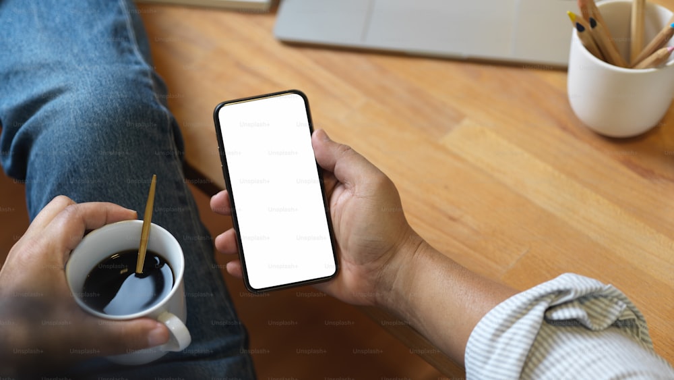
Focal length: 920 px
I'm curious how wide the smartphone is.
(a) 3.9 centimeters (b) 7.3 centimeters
b

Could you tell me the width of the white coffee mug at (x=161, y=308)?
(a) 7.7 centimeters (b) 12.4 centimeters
a

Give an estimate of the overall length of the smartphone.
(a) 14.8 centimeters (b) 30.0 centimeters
a

